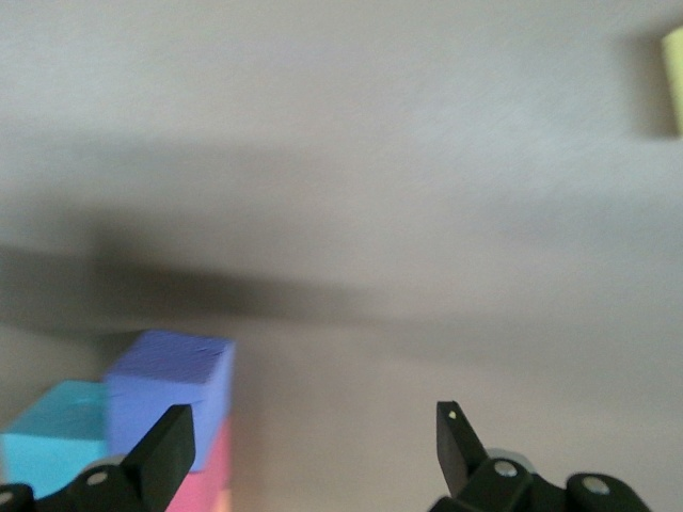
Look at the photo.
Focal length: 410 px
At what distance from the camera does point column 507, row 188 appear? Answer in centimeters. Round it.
27

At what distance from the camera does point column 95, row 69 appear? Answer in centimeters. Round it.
25

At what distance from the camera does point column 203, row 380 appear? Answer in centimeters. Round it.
24

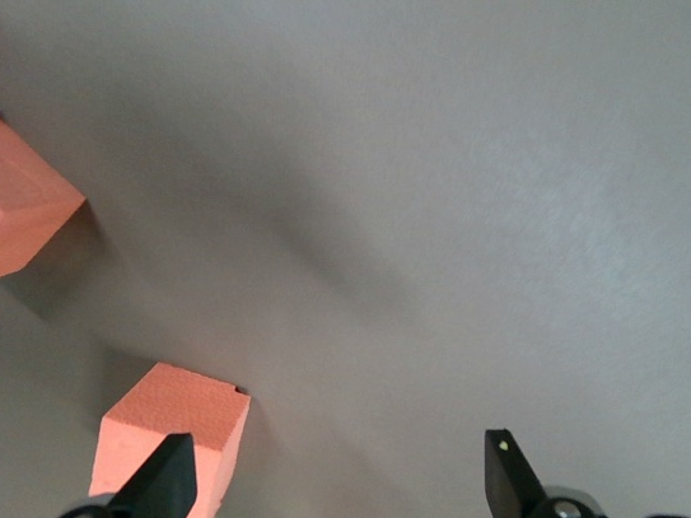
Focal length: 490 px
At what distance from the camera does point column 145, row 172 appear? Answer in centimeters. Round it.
26

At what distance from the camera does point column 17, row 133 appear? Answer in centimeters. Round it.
27

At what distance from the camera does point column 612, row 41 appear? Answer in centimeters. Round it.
23

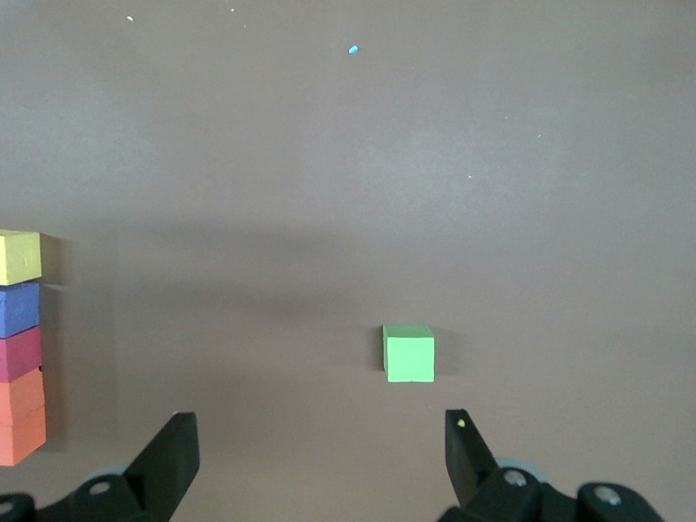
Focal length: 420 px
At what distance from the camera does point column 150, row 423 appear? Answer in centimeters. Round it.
62

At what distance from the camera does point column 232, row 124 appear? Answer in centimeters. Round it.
55

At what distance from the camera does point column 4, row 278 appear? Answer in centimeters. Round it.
53

